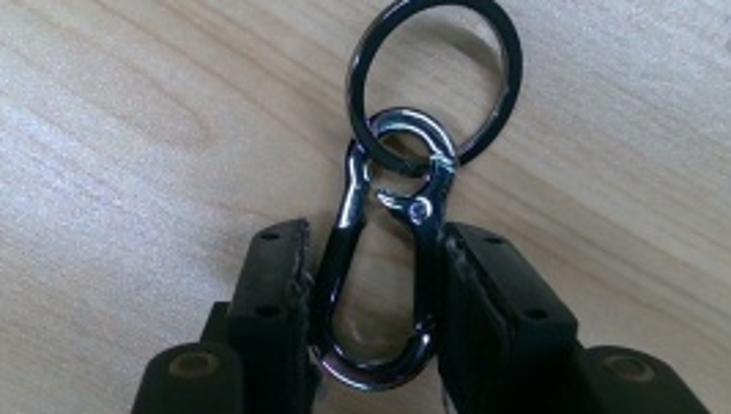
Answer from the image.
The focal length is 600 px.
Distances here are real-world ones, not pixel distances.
The point at <23, 319> and the point at <614, 149> are 111 mm apart.
Of the pair the point at <477, 387> and the point at <614, 149>, the one farther out is the point at <614, 149>.
The photo places the point at <193, 75> at a depth of 101 mm.
The z-distance from the camera to the point at <625, 215> is 109 mm.
The distance between the camera and the point at <255, 124> comes out to 103 mm.
Along the camera's viewing axis, the point at <23, 319> is 105 mm out.
